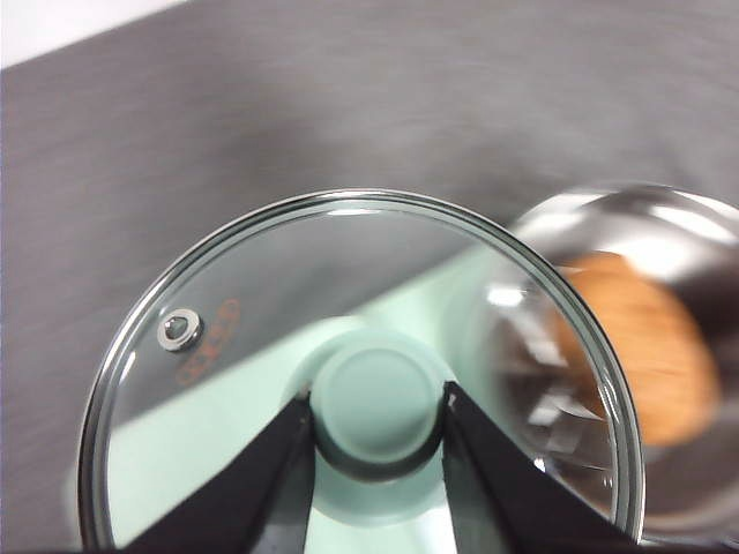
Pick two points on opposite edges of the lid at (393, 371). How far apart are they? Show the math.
True size ≈ 15.3 cm
Endpoints: (101, 371), (619, 371)
Size in the image = 619 − 101 = 518 px
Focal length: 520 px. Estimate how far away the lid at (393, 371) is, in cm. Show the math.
Distance = focal length × true size / size in the image = 520 × 15.3 / 518 = 15.4 cm
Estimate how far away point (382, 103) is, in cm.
42.1
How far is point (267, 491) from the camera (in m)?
0.083
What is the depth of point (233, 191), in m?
0.390
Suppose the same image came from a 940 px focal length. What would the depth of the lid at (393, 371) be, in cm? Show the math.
Distance = focal length × true size / size in the image = 940 × 15.3 / 518 = 27.8 cm
